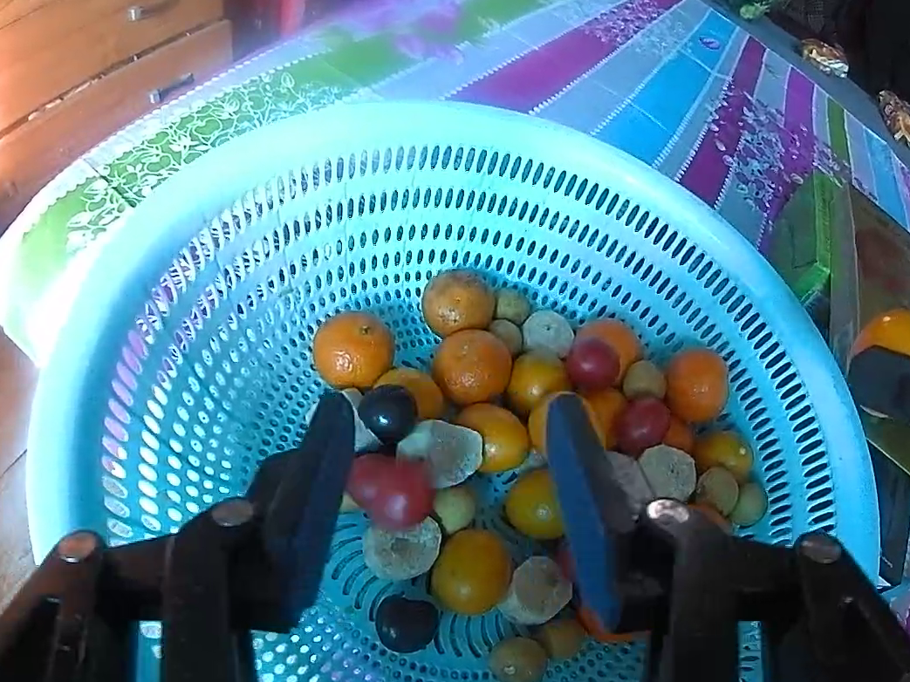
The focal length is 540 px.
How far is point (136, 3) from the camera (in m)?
0.763
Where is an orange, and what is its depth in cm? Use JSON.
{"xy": [355, 347], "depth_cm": 25.3}
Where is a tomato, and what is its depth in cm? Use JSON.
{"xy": [394, 489], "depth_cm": 20.6}
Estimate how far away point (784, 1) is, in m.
1.374
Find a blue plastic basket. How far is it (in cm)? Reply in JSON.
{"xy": [181, 375], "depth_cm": 19.5}
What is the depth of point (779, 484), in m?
0.224
